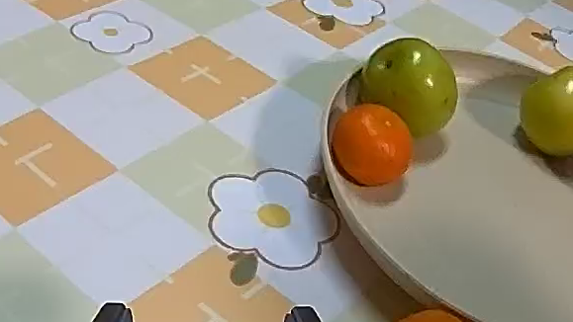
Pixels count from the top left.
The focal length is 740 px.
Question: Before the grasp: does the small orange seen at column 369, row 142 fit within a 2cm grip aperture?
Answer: No.

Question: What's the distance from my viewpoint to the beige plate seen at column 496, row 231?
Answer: Approx. 31.3cm.

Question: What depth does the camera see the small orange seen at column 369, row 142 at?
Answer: Approx. 30.9cm.

